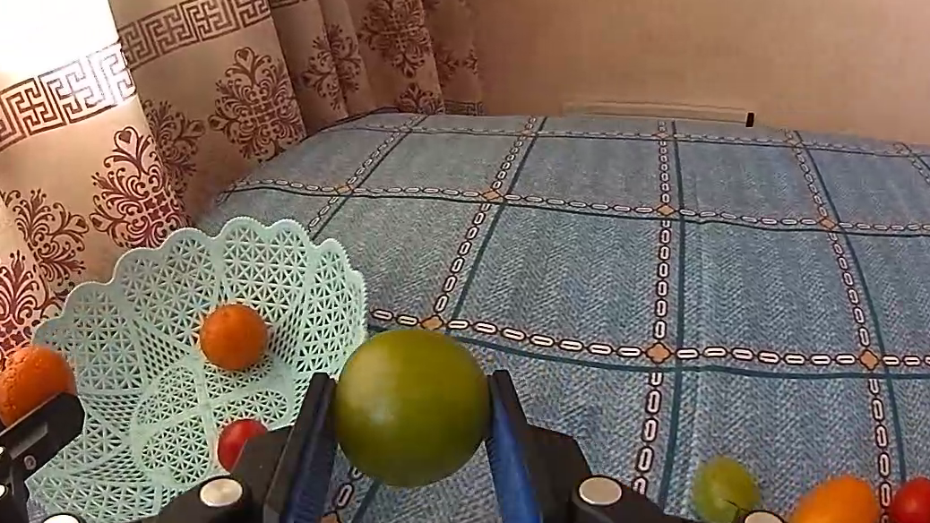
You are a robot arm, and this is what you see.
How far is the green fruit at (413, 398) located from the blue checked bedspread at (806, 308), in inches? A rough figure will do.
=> 11 inches
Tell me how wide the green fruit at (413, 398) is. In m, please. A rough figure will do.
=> 0.03 meters
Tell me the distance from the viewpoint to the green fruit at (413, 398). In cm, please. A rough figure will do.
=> 10 centimeters
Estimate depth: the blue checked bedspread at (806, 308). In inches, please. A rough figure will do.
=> 10 inches
